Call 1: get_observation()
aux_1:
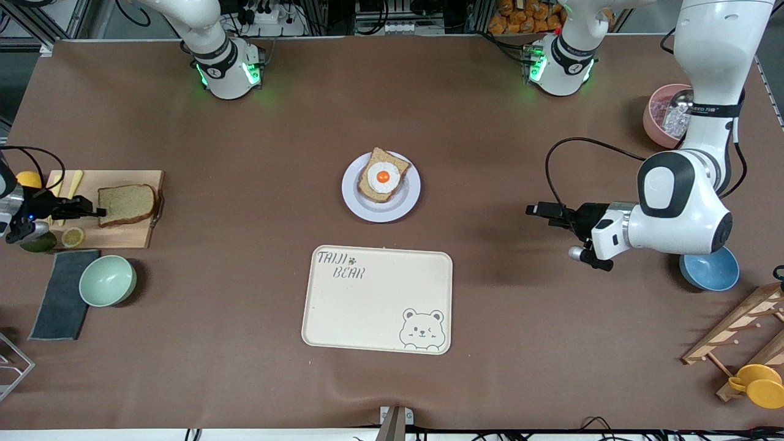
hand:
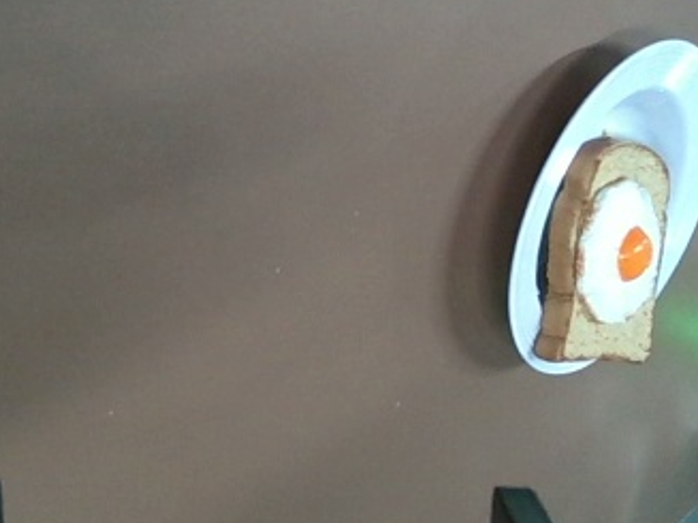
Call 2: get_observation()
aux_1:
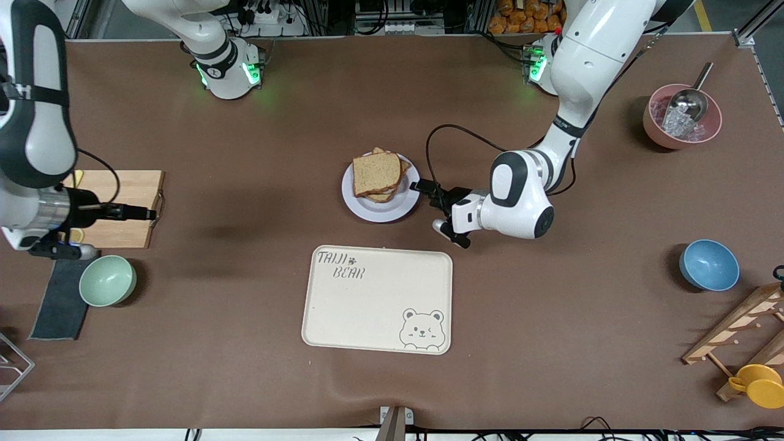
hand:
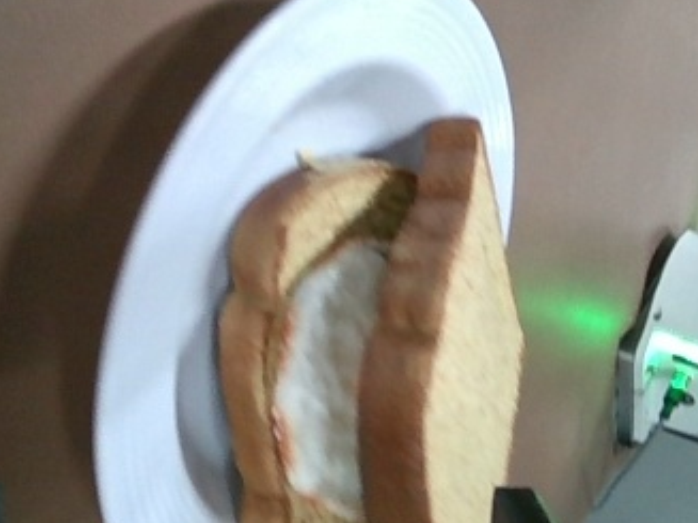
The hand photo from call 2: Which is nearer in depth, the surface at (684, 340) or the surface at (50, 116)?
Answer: The surface at (50, 116)
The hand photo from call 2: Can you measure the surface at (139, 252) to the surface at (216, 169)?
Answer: 30 millimetres
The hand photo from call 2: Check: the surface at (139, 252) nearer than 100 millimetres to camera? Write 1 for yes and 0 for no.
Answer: 0
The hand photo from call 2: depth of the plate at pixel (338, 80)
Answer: 248 millimetres
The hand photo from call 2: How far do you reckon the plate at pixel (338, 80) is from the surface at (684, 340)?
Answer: 602 millimetres
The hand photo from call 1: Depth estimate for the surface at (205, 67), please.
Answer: 313 millimetres
